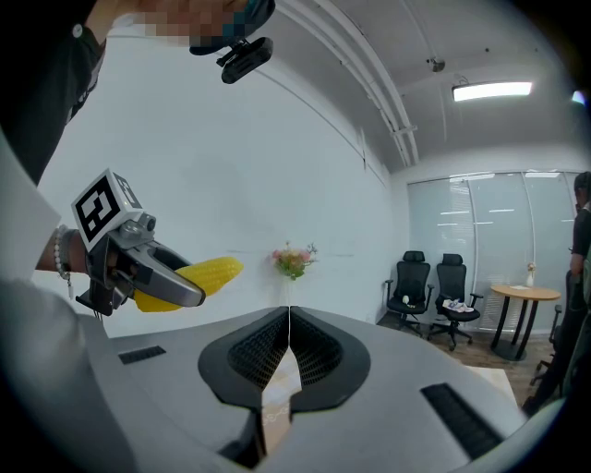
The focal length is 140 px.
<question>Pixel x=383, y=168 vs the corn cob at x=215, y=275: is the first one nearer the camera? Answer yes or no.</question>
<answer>No</answer>
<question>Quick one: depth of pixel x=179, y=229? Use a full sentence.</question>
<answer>From where the picture was taken, pixel x=179, y=229 is about 394 mm away.</answer>
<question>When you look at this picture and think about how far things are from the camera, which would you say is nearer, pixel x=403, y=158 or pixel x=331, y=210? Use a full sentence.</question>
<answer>Looking at pixel x=403, y=158 and pixel x=331, y=210, the camera sits closer to pixel x=331, y=210.</answer>
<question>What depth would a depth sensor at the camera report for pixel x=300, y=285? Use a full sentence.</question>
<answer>From the lens, pixel x=300, y=285 is about 729 mm away.</answer>
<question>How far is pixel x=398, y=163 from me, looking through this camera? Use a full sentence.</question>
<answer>Pixel x=398, y=163 lies at roughly 1998 mm from the camera.</answer>
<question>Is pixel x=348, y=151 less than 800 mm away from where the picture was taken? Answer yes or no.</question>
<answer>No</answer>
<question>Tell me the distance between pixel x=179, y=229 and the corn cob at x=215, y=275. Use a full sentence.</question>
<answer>The Euclidean distance from pixel x=179, y=229 to the corn cob at x=215, y=275 measures 384 mm.</answer>
